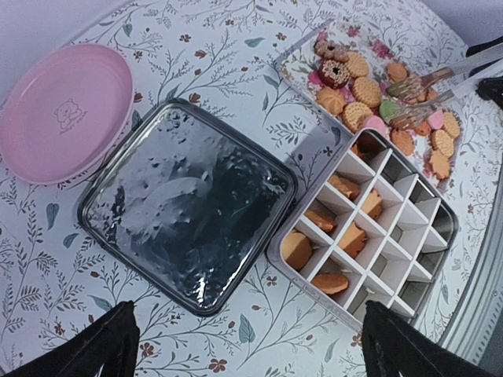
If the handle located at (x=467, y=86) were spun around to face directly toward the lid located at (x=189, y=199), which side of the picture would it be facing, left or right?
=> left
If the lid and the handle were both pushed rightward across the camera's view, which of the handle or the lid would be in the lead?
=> the handle
